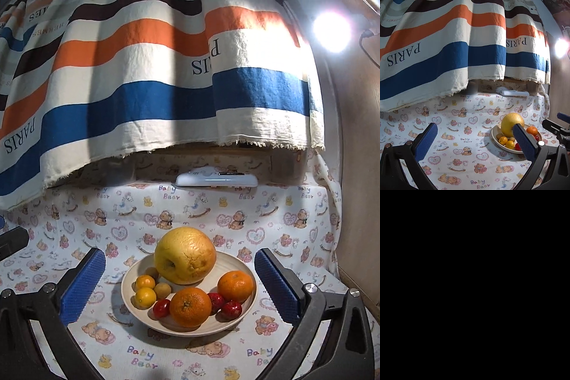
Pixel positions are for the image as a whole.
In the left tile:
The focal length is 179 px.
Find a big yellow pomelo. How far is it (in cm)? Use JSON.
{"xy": [184, 255], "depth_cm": 22.5}
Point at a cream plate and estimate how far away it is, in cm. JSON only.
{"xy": [224, 262], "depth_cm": 29.5}
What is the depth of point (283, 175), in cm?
31.3
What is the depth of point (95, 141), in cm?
27.7
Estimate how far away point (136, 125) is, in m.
0.238
